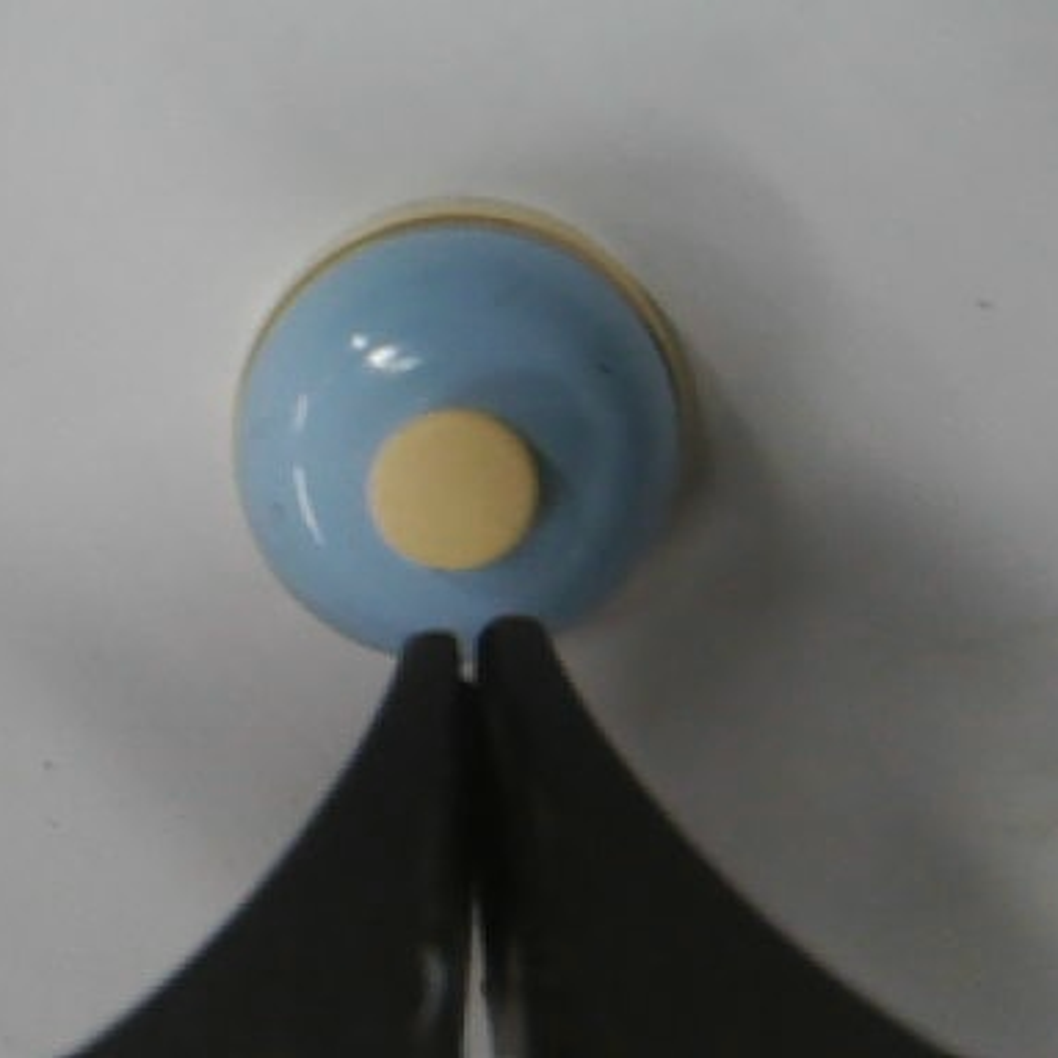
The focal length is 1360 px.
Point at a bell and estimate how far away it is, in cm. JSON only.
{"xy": [459, 457], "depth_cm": 15.3}
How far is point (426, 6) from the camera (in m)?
0.187
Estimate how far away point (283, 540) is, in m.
0.169
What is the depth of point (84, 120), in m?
0.189
